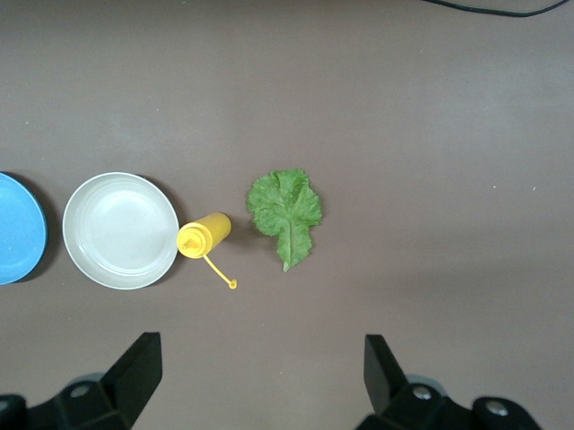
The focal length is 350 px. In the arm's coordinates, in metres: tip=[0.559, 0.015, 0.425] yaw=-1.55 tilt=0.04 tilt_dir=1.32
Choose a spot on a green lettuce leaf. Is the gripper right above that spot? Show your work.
Green lettuce leaf: pixel (283, 205)
Going straight down, the gripper lands at: (290, 227)
Gap right in the image ≈ -0.011 m
Gap up in the image ≈ 0.035 m
Image right, in the arm's axes = (cos(yaw), sin(yaw)) = (cos(-1.55), sin(-1.55)) = (0.021, -1.000)
Image up, in the arm's axes = (-sin(yaw), cos(yaw)) = (1.000, 0.021)
Move = gap right · image right + gap up · image up = -0.011 · (0.021, -1.000) + 0.035 · (1.000, 0.021) = (0.035, 0.012) m
Target = tip + move = (0.559, 0.015) + (0.035, 0.012) = (0.594, 0.027) m
Distance to move = √(0.035² + 0.012²) = 0.037 m
Lined up (within 0.02 m)? 0.037 ≥ 0.02, so no
